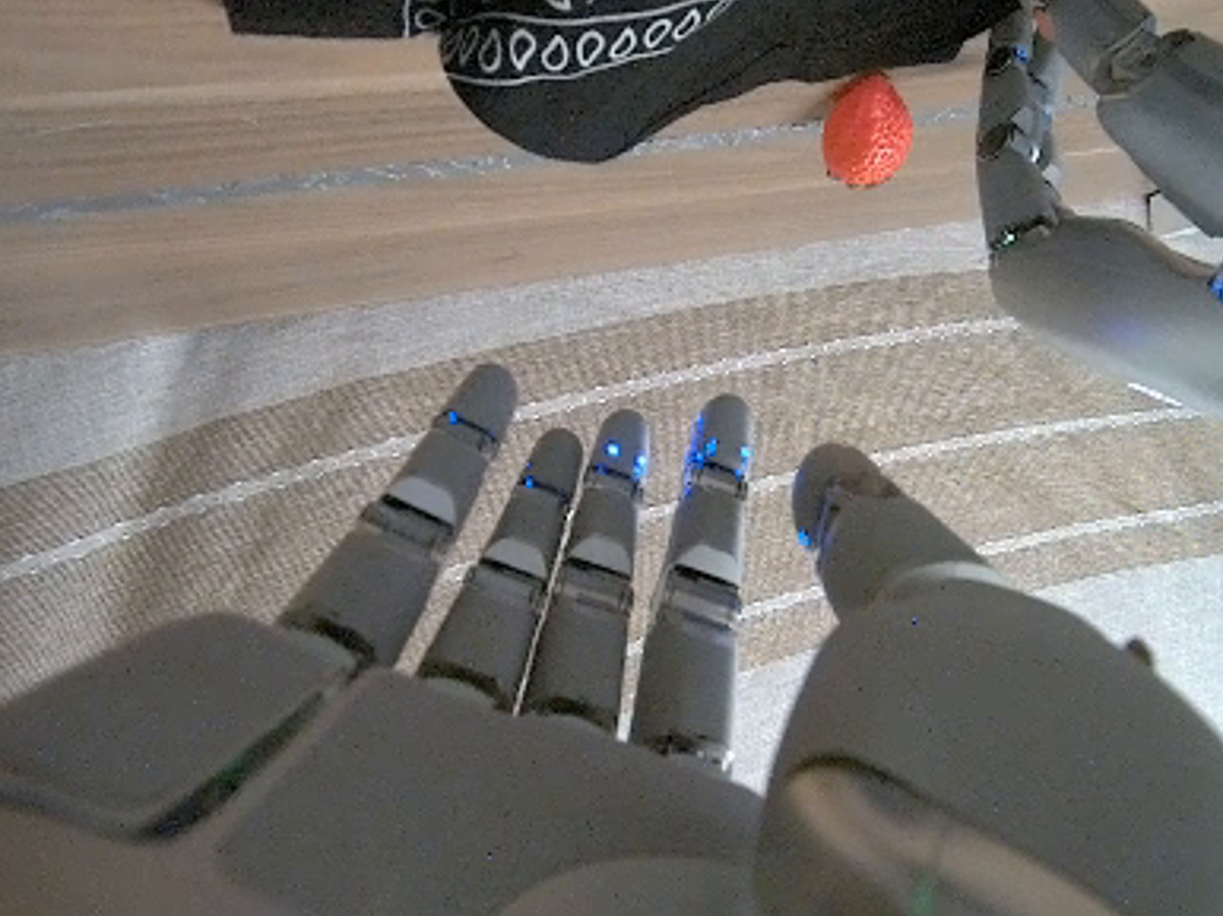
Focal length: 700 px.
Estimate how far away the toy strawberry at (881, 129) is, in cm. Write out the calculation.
Physical span ≈ 4.4 cm
Edge pixels: (822, 129), (914, 129)
Apparent span = 914 − 822 = 92 px
Distance from the camera = focal length × physical span / apparent span = 700 × 4.4 / 92 = 33.5 cm
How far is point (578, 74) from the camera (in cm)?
20.2
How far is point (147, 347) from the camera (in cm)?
55.7
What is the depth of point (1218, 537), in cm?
85.4
